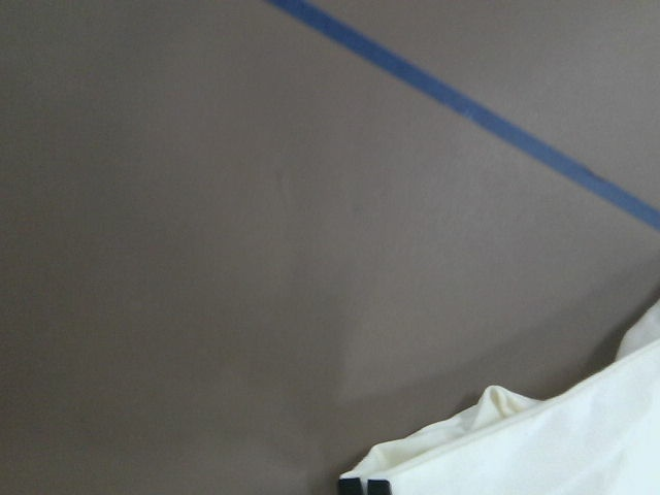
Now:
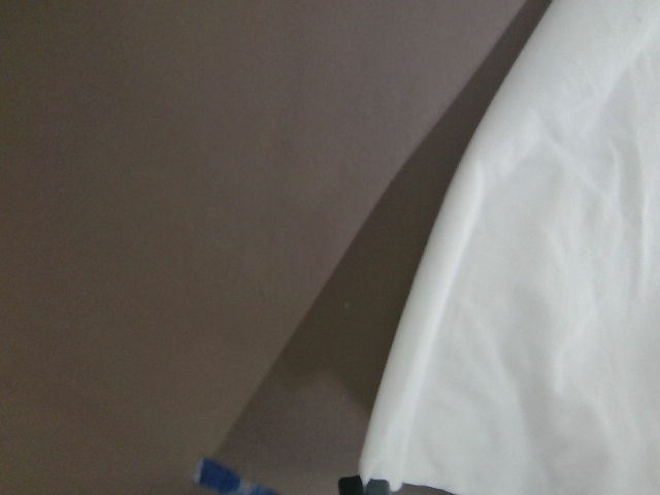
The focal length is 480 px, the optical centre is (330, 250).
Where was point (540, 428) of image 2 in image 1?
out of view
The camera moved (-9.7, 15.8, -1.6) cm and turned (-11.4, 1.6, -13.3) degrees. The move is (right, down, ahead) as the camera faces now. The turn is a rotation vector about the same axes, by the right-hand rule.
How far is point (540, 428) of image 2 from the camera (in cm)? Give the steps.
In image 1: out of view, so can't triangulate
Estimated depth ~ 23.9 cm
